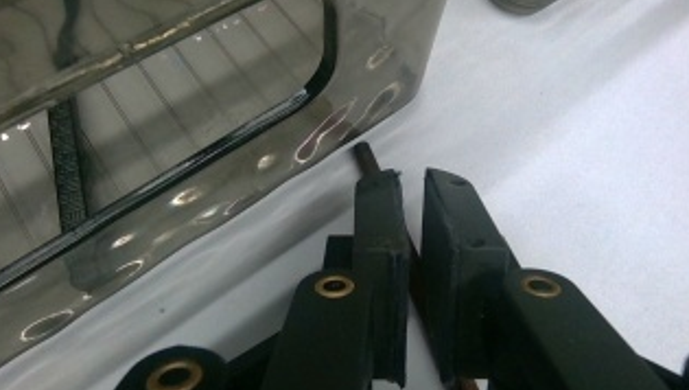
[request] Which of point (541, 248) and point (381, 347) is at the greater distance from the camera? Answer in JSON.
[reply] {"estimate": "point (541, 248)"}
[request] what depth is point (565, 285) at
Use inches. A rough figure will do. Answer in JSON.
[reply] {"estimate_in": 3}
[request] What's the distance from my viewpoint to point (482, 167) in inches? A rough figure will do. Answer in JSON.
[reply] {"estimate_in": 5}
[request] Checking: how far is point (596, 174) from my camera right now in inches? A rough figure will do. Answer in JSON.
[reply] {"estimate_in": 5}
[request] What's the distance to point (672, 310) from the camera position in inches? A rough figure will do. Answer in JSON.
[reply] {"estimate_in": 4}
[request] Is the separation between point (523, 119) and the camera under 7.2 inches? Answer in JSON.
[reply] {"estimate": true}
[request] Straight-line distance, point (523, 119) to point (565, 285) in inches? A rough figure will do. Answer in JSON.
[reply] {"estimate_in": 3}
